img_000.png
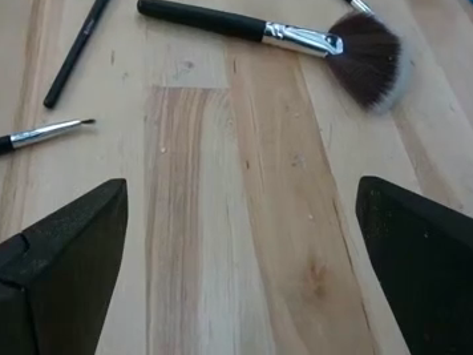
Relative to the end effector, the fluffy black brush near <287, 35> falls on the right.
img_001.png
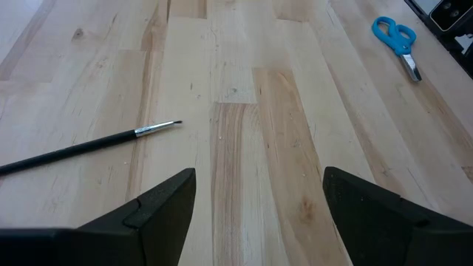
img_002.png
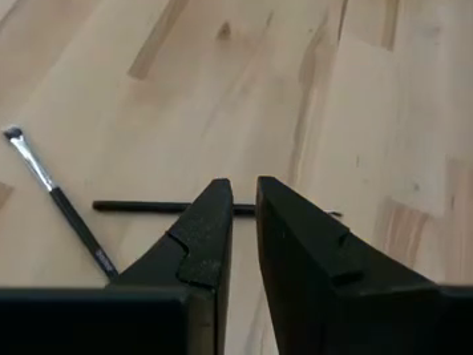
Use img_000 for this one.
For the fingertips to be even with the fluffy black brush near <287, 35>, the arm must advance 13.7 centimeters.
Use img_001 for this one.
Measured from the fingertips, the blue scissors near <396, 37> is 30.1 centimeters away.
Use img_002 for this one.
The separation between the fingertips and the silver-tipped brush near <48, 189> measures 15.1 centimeters.
